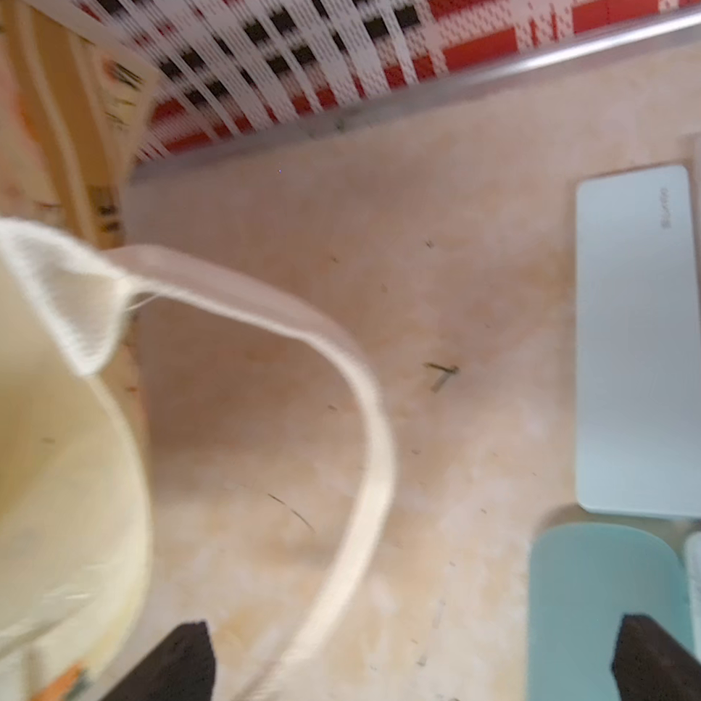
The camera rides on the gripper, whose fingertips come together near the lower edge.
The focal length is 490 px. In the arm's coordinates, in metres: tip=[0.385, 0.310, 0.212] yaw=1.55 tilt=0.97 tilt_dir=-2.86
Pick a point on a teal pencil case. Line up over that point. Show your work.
Teal pencil case: at (595, 672)
Where the gripper would land: (559, 647)
Error right in the image ≈ 0.016 m
Error up in the image ≈ -0.010 m
Image right, in the arm's axes = (cos(yaw), sin(yaw)) = (cos(1.55), sin(1.55)) = (0.021, 1.000)
Image up, in the arm's axes = (-sin(yaw), cos(yaw)) = (-1.000, 0.021)
Move = error right × image right + error up × image up = 0.016 × (0.021, 1.000) + (-0.010) × (-1.000, 0.021) = (0.010, 0.016) m
Goal = tip + move = (0.385, 0.310) + (0.010, 0.016) = (0.395, 0.326) m
Length of the move = √(0.010² + 0.016²) = 0.019 m
Lined up to begin with (within 0.02 m)? 0.019 < 0.02, so yes
